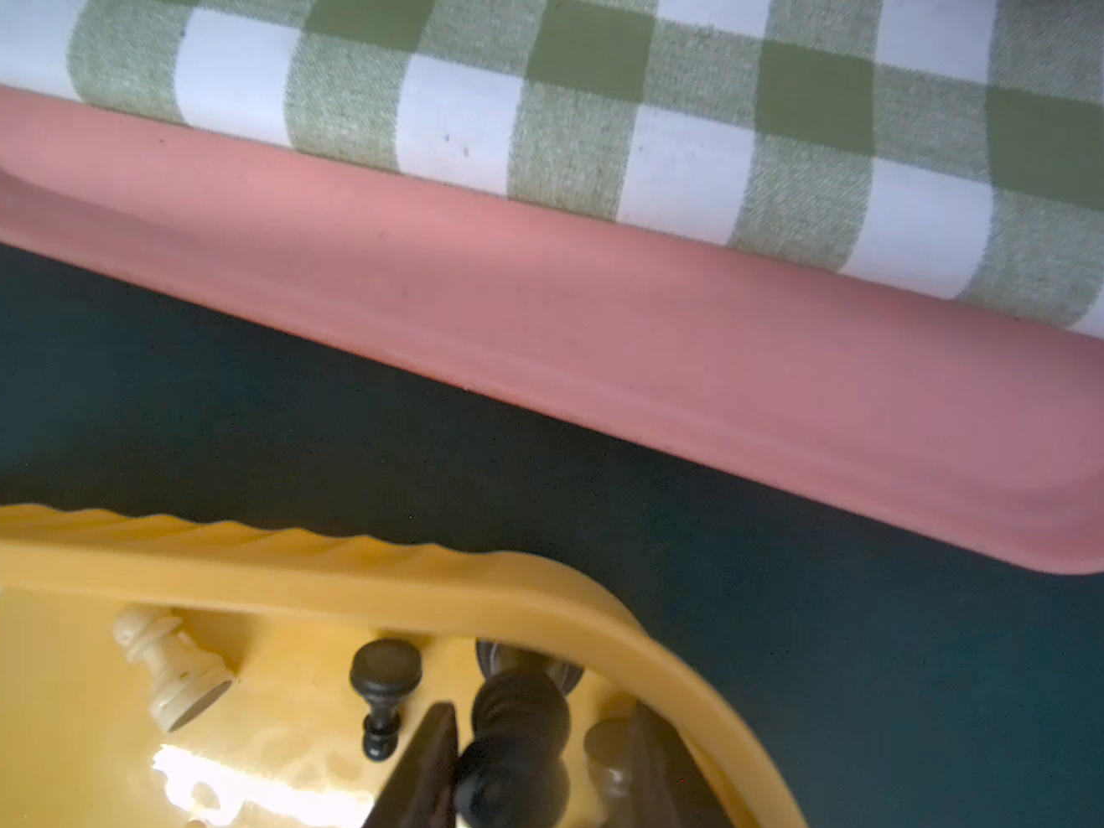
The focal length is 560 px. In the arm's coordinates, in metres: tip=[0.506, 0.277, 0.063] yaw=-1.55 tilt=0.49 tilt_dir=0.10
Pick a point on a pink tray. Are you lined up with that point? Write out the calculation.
Pink tray: pixel (1038, 444)
Going straight down, the gripper lands at: (529, 741)
Gap right in the image ≈ 0.110 m
Gap up in the image ≈ 0.048 m
Image right, in the arm's axes = (cos(yaw), sin(yaw)) = (cos(-1.55), sin(-1.55)) = (0.021, -1.000)
Image up, in the arm's axes = (-sin(yaw), cos(yaw)) = (1.000, 0.021)
Move = gap right * image right + gap up * image up = 0.110 * (0.021, -1.000) + 0.048 * (1.000, 0.021) = (0.050, -0.109) m
Target = tip + move = (0.506, 0.277) + (0.050, -0.109) = (0.556, 0.168) m
Distance to move = sqrt(0.050^2 + (-0.109)^2) = 0.120 m
Lined up (within 0.02 m)? 0.120 >= 0.02, so no
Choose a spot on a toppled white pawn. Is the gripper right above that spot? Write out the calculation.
Toppled white pawn: pixel (194, 678)
Going straight down, the gripper lands at: (529, 741)
Gap right in the image ≈ -0.079 m
Gap up in the image ≈ -0.005 m, after correcting for the viewing angle (in raw pixels, the point is above the landing spot)
Image right, in the arm's axes = (cos(yaw), sin(yaw)) = (cos(-1.55), sin(-1.55)) = (0.021, -1.000)
Image up, in the arm's axes = (-sin(yaw), cos(yaw)) = (1.000, 0.021)
Move = gap right * image right + gap up * image up = -0.079 * (0.021, -1.000) + (-0.005) * (1.000, 0.021) = (-0.007, 0.079) m
Target = tip + move = (0.506, 0.277) + (-0.007, 0.079) = (0.499, 0.356) m
Distance to move = sqrt((-0.007)^2 + 0.079^2) = 0.079 m
Lined up (within 0.02 m)? 0.079 >= 0.02, so no
